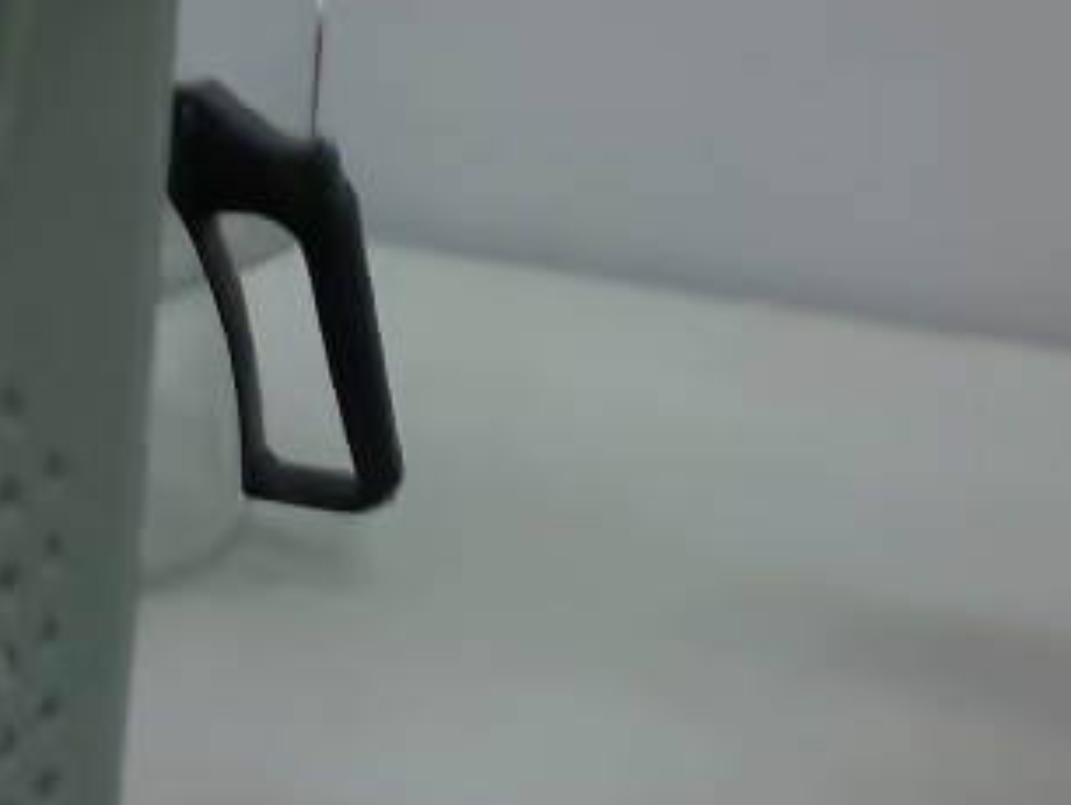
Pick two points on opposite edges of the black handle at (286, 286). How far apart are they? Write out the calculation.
Physical size ≈ 10.3 cm
Opposite edges: (240, 103), (343, 513)
Size in the image = √((343 − 240)² + (513 − 103)²) = 423 px
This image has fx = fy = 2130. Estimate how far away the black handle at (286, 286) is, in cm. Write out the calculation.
Distance = focal length × physical size / size in the image = 2130 × 10.3 / 423 = 51.9 cm
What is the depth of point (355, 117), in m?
0.891
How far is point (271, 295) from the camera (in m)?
0.782
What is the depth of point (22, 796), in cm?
24.9
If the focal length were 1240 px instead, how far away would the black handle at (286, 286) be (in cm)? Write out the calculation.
Distance = focal length × physical size / size in the image = 1240 × 10.3 / 423 = 30.2 cm
